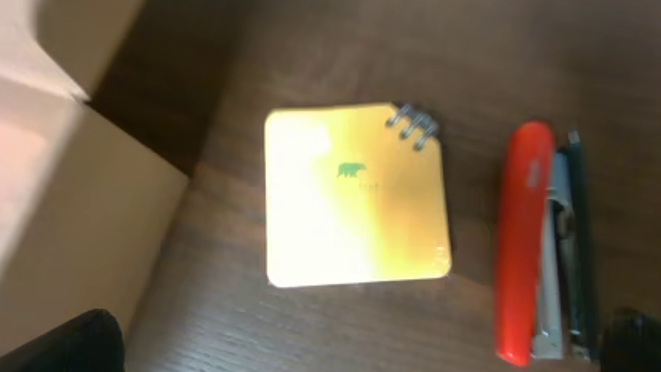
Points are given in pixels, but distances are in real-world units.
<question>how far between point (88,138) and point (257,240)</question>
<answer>roughly 3.8 in</answer>
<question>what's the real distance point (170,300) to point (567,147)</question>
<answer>roughly 7.6 in</answer>
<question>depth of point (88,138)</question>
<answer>roughly 6.2 in</answer>
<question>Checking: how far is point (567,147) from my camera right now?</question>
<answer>roughly 8.6 in</answer>
